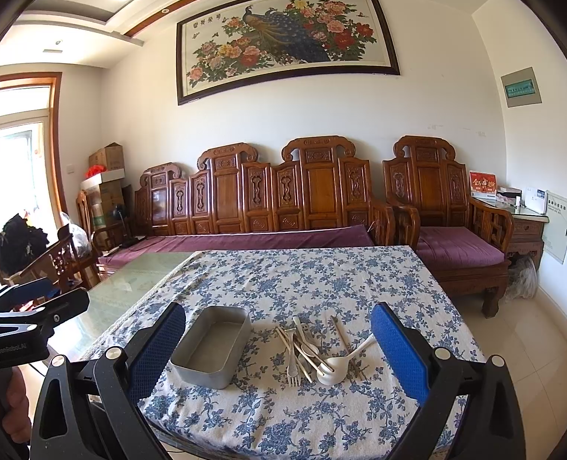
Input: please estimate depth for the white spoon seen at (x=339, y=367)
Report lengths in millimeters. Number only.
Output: 351
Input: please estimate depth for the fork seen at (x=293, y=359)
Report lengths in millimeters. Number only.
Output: 401
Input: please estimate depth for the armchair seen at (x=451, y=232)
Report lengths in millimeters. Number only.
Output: 1193
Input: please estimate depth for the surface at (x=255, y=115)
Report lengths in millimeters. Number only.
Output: 1572
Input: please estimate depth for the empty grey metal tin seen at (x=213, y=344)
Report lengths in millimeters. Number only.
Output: 462
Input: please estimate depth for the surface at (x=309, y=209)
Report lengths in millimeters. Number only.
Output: 1573
